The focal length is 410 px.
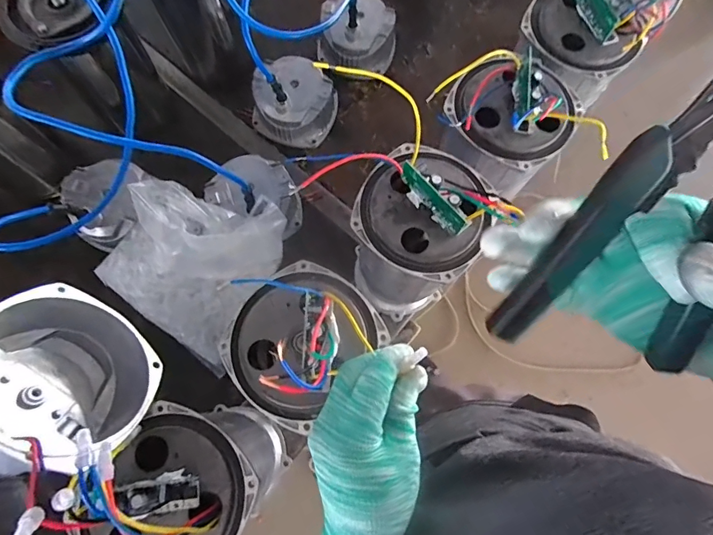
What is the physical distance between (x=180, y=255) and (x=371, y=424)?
0.332m

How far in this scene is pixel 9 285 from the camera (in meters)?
0.665

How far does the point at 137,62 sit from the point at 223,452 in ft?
1.845

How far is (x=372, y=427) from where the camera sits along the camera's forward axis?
278 millimetres

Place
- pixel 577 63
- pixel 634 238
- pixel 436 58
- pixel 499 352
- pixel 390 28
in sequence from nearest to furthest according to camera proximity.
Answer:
pixel 634 238 < pixel 577 63 < pixel 390 28 < pixel 436 58 < pixel 499 352

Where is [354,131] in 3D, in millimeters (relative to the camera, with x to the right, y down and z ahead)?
(-3, -240, 722)

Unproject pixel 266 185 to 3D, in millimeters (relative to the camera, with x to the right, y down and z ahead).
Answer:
(-130, -117, 588)

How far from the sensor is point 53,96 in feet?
2.314

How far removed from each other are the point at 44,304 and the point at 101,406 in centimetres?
11.0

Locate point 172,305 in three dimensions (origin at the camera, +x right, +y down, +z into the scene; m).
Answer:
(-0.244, 0.050, 0.542)

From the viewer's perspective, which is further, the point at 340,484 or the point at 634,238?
the point at 340,484

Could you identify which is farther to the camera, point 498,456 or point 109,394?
point 109,394

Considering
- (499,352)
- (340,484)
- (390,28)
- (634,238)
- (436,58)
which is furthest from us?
(499,352)

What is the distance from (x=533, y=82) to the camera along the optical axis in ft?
1.380

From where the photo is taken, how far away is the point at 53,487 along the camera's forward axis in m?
0.268

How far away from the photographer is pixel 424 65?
746 millimetres

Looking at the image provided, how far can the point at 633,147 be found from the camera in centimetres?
18.0

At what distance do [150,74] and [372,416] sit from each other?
2.040 feet

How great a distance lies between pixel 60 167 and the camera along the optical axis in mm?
633

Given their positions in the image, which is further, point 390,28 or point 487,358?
point 487,358

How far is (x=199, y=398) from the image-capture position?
1.926ft

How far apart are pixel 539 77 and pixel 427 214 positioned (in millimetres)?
180

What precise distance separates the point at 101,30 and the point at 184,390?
0.441 metres
